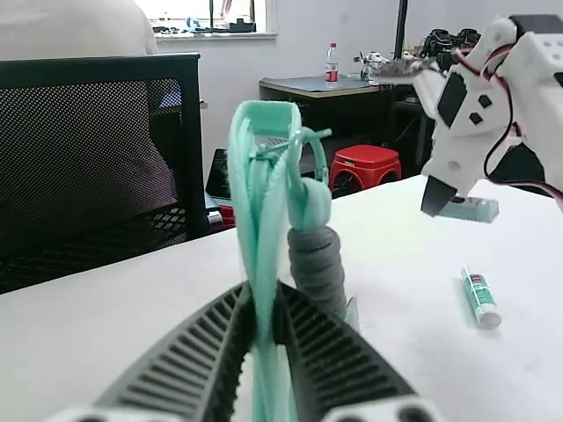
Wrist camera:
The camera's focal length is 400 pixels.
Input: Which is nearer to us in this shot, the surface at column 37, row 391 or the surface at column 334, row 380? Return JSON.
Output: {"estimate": "surface at column 334, row 380"}
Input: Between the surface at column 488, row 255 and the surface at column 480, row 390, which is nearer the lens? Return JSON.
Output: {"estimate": "surface at column 480, row 390"}
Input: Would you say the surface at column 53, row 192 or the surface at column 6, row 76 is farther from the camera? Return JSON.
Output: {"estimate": "surface at column 53, row 192"}
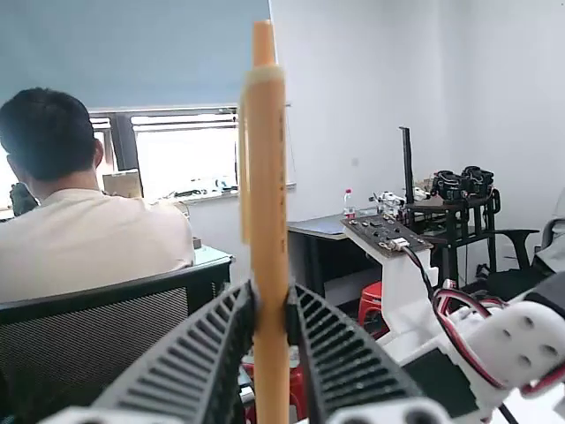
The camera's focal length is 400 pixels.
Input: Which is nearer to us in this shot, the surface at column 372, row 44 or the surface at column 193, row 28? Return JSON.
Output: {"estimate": "surface at column 193, row 28"}
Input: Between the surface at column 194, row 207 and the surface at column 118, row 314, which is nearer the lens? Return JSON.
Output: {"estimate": "surface at column 118, row 314"}
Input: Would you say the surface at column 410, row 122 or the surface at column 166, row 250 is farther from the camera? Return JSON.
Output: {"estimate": "surface at column 410, row 122"}
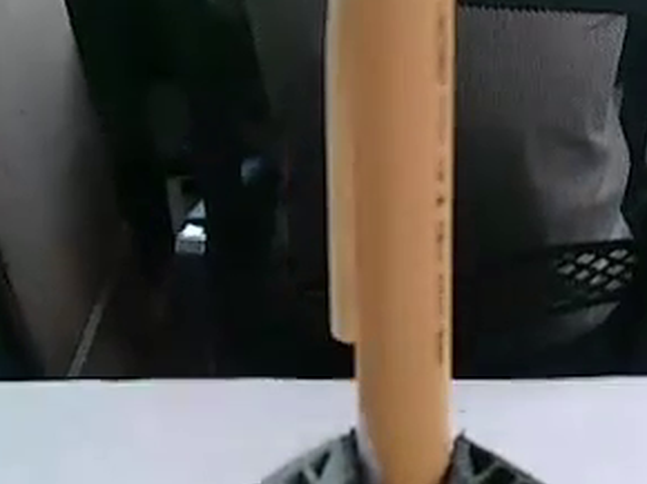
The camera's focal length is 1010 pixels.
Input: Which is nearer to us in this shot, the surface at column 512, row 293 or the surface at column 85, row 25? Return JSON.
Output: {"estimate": "surface at column 512, row 293"}
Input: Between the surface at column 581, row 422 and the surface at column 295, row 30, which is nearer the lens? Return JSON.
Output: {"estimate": "surface at column 581, row 422"}
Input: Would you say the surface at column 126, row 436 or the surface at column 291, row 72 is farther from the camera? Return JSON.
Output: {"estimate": "surface at column 291, row 72"}
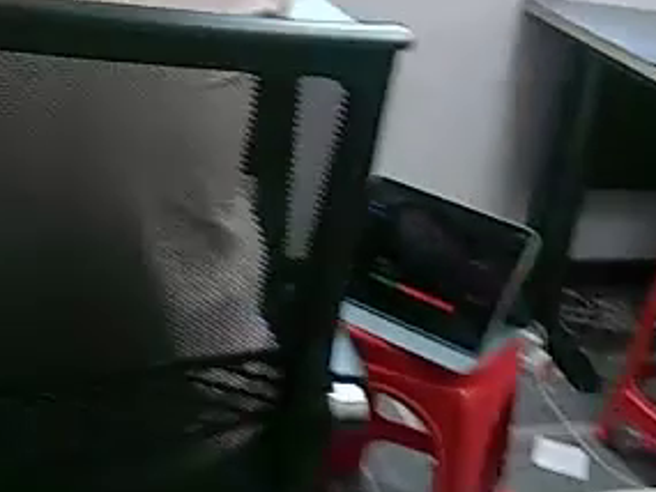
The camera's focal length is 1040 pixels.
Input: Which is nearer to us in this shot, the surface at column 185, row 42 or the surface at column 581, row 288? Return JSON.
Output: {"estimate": "surface at column 185, row 42"}
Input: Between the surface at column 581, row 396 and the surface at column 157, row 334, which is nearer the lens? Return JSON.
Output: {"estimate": "surface at column 157, row 334"}
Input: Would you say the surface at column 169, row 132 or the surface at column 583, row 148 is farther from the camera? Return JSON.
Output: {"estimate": "surface at column 583, row 148"}
